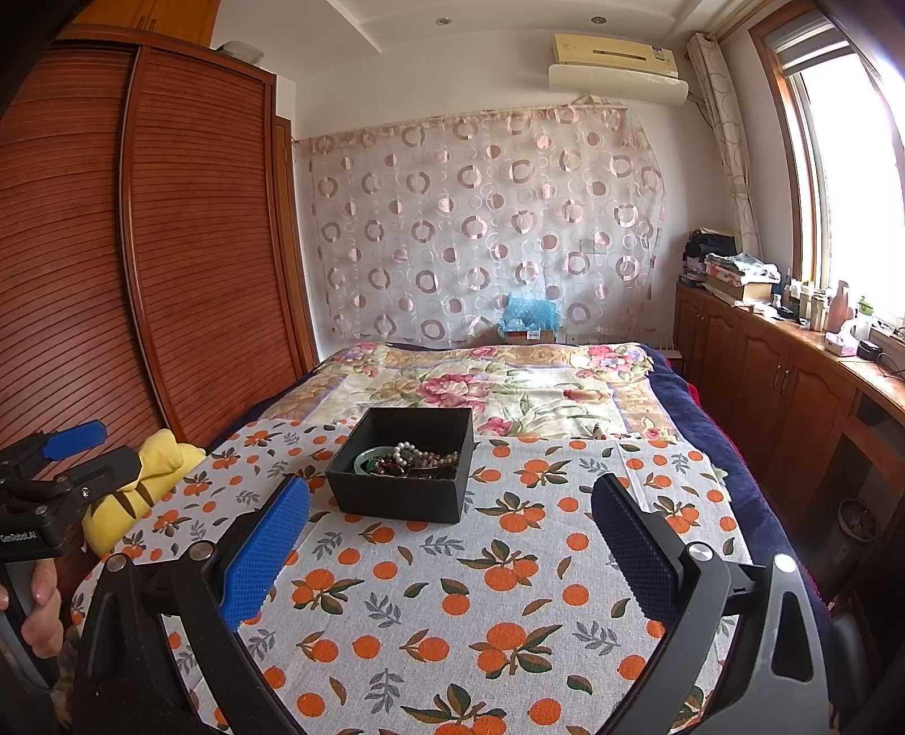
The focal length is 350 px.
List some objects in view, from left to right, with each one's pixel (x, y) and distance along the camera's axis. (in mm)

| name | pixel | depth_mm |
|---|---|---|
| pearl necklace | [405, 454] | 383 |
| patterned curtain | [422, 232] | 2015 |
| black box | [439, 430] | 406 |
| cardboard box | [518, 338] | 1944 |
| blue plastic bag | [521, 314] | 2082 |
| floral blanket | [595, 391] | 1107 |
| wooden cabinet | [721, 323] | 1343 |

